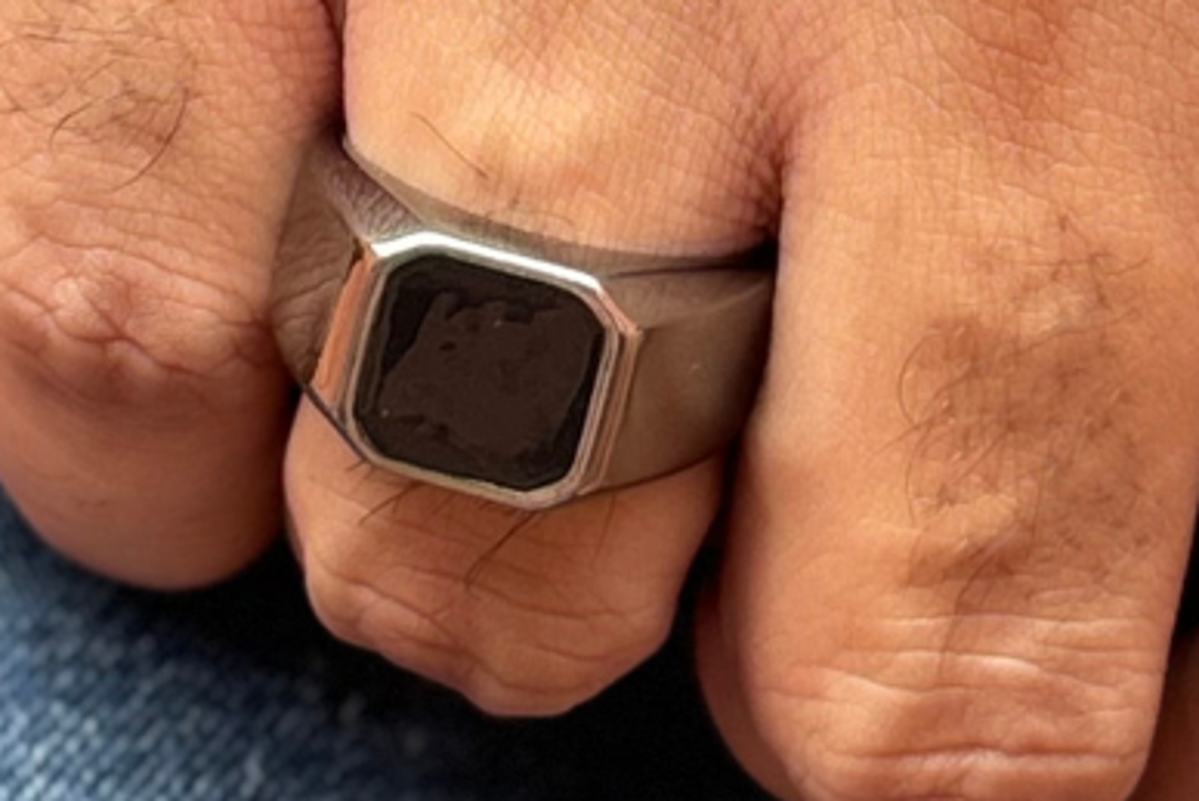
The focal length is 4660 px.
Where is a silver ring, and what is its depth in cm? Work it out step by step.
Pixel: (505, 341)
Opposite edges: (270, 279), (752, 400)
Size in the image = √((752 − 270)² + (400 − 279)²) = 497 px
True size ≈ 2.3 cm
Depth = focal length × true size / size in the image = 4660 × 2.3 / 497 = 21.6 cm
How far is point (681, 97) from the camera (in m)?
0.218
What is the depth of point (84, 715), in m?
0.247
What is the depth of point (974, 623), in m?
0.222
